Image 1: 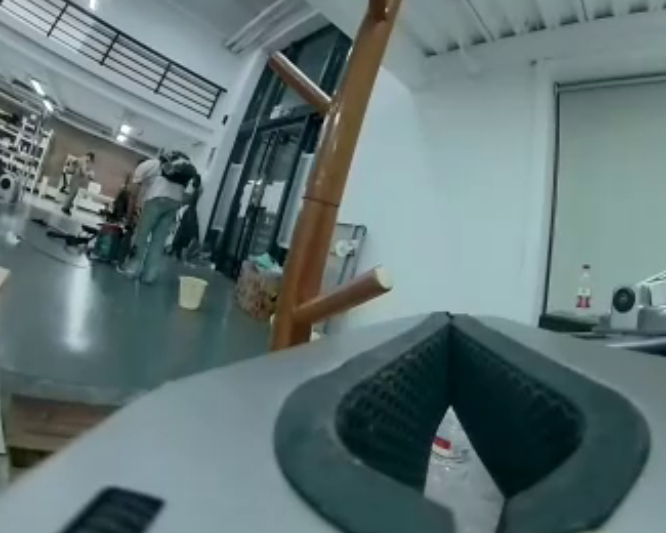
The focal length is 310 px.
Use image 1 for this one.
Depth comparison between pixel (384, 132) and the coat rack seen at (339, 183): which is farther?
pixel (384, 132)
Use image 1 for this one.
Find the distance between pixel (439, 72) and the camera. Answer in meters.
2.10 m
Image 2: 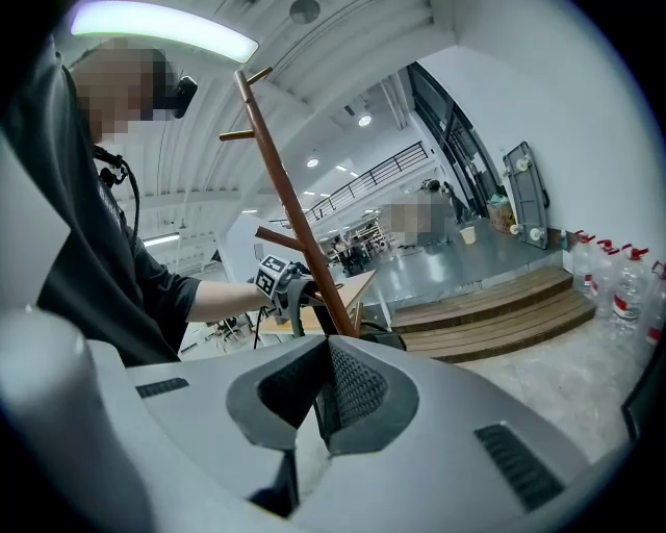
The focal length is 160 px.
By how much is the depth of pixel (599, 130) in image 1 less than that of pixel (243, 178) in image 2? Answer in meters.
1.00 m
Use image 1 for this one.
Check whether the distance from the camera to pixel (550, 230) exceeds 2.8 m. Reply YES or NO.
NO
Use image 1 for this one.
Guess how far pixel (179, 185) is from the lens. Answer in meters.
3.46 m
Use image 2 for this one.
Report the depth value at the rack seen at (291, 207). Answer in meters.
0.28 m
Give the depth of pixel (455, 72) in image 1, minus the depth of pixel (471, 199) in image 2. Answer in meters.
-1.75 m
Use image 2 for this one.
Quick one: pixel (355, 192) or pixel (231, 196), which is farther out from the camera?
pixel (355, 192)
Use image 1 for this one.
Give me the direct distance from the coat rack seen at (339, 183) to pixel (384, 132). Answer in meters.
2.59 m
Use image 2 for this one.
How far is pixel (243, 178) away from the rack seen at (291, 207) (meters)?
2.88 m
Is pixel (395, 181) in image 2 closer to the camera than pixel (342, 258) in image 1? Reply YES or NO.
NO
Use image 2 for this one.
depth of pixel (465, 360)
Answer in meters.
0.88 m
